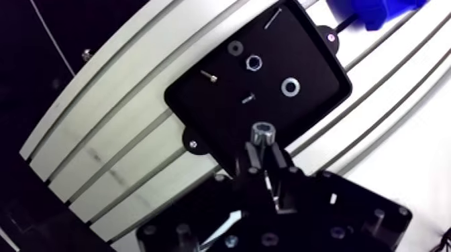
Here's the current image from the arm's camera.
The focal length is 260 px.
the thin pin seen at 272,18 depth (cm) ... 28.2
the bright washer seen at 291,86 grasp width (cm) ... 2.5
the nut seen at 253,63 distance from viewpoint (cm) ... 29.9
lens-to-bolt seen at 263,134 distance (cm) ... 16.4
